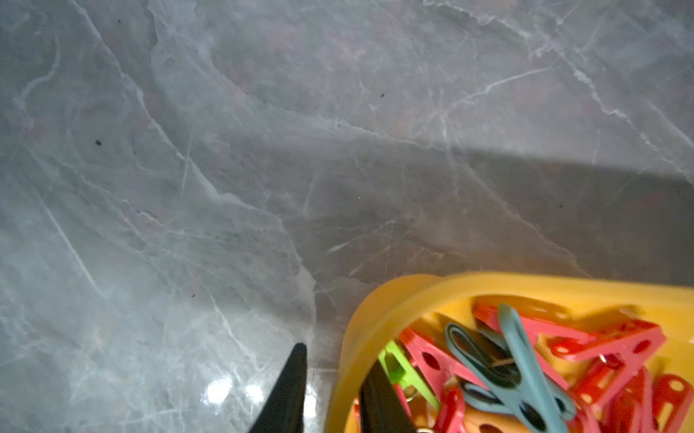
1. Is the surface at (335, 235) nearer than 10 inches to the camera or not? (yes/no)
Yes
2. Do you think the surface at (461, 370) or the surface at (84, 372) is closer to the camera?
The surface at (461, 370), it seems.
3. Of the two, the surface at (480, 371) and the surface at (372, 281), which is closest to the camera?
Looks like the surface at (480, 371).
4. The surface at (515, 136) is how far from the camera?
Roughly 5.7 inches from the viewpoint.
